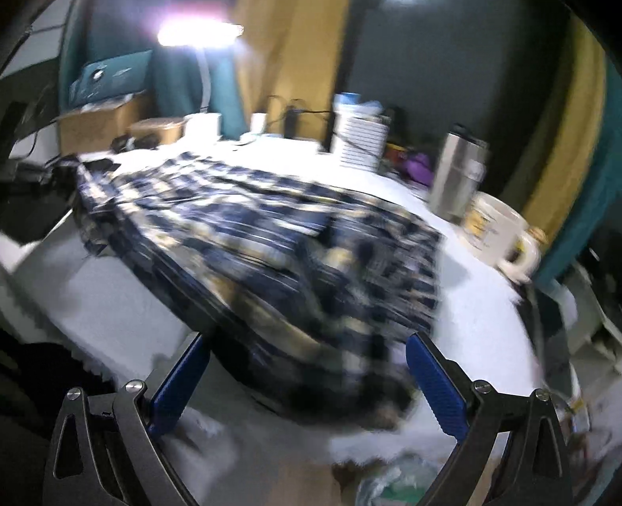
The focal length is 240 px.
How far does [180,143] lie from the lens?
0.508 metres

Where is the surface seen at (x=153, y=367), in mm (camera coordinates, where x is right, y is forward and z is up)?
(-110, 131, -78)

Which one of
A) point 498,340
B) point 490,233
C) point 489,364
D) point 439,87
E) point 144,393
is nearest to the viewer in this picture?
point 144,393

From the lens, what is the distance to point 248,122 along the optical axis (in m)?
0.558

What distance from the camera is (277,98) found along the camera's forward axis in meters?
0.528

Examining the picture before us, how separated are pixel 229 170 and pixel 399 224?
0.932 ft

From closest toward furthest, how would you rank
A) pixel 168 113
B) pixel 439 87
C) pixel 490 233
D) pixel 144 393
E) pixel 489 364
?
pixel 144 393 → pixel 489 364 → pixel 490 233 → pixel 439 87 → pixel 168 113

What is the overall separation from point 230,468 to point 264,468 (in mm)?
21

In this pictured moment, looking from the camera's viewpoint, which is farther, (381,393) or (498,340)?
(498,340)

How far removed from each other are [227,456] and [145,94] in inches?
32.09

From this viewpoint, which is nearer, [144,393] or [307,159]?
[144,393]

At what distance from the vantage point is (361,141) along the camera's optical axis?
1.561ft

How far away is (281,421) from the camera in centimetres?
12.3

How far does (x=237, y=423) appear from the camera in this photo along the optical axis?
4.61 inches

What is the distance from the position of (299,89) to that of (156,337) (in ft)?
1.926

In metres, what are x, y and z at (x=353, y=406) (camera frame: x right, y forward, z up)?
(0.023, 0.111, -0.082)

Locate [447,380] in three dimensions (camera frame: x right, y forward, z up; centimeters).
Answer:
(4.9, 6.9, -4.5)

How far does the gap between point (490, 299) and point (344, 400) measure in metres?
0.240

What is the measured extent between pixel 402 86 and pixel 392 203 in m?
0.406

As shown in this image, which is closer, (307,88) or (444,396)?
(444,396)

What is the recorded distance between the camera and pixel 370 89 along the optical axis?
498 millimetres

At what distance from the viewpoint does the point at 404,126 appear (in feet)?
1.781

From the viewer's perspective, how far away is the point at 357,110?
43.7 cm
